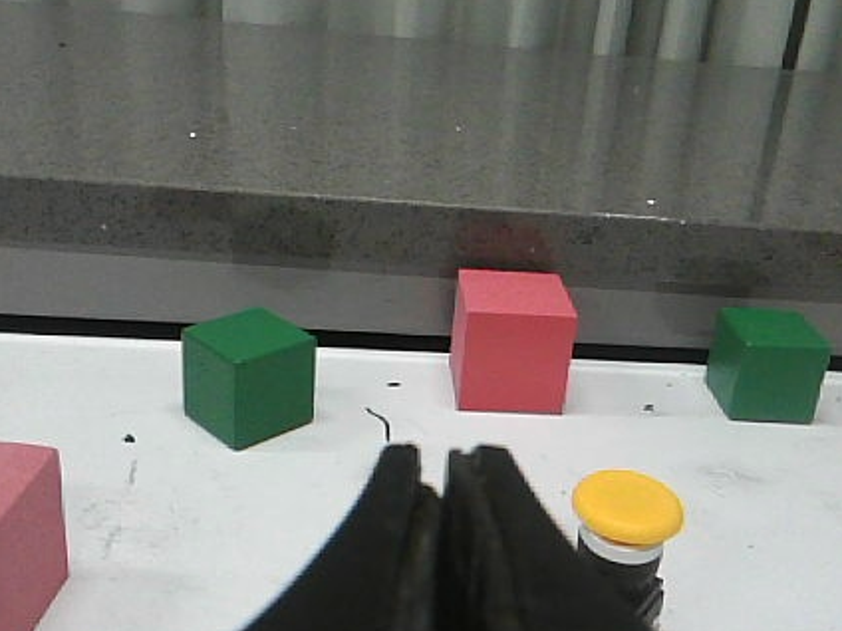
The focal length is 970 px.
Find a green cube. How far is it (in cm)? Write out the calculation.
Pixel: (245, 360)
Edge pixels: (247, 310), (251, 443)
Apparent span = √((251 - 247)² + (443 - 310)²) = 133 px
Physical span ≈ 6.9 cm
Distance from the camera = focal length · physical span / apparent span = 970 · 6.9 / 133 = 50.3 cm
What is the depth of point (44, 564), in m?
0.358
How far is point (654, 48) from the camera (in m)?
1.198
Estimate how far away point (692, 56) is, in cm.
118.9
